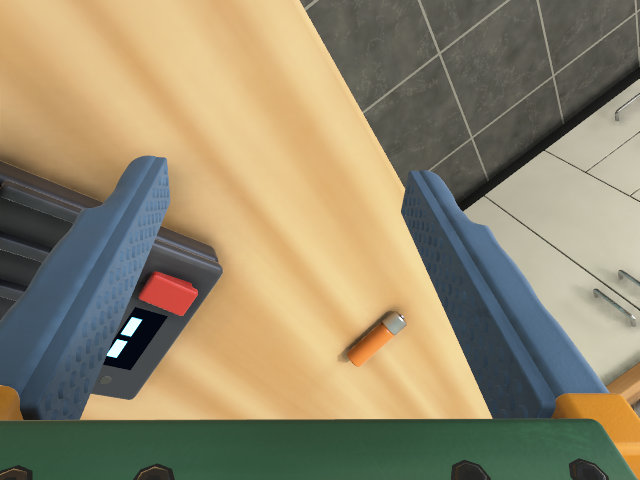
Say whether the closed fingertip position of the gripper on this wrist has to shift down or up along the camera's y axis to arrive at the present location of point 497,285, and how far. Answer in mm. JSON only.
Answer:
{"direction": "down", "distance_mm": 29}

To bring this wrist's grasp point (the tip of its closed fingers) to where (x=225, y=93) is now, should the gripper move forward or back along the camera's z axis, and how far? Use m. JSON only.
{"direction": "forward", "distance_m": 0.059}

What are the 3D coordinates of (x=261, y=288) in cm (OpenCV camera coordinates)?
(-3.6, 3.0, 29.8)

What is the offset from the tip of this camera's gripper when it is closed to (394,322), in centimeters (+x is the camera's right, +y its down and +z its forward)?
(6.4, 7.8, 18.1)

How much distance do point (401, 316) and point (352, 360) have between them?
0.048m

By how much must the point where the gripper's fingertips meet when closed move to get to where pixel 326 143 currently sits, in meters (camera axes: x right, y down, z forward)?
(0.014, -0.033, 0.094)

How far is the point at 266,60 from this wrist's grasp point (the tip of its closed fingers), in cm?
8.8

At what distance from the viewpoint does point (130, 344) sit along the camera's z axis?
0.823ft

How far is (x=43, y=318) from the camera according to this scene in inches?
3.46

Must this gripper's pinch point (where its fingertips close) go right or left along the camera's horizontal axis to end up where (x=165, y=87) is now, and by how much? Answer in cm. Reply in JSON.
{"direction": "left", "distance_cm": 5.8}

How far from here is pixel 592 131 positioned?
1406 millimetres

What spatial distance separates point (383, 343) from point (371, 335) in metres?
0.010

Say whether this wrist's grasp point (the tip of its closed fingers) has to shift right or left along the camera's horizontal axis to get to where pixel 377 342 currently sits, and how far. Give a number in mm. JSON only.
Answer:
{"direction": "right", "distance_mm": 52}

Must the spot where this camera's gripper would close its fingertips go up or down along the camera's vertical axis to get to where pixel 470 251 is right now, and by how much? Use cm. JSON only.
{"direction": "down", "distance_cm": 2.2}

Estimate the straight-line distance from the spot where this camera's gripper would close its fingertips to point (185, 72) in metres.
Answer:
0.088

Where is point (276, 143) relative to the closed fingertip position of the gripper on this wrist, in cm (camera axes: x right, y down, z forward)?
(-1.2, -3.1, 8.2)

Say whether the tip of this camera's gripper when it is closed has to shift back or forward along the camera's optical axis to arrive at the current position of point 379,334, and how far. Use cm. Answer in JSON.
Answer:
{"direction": "forward", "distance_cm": 18.3}

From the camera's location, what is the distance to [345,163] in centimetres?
27.2

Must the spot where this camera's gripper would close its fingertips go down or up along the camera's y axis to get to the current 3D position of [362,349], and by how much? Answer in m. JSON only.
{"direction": "down", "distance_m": 0.099}

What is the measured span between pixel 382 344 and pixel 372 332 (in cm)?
1.1
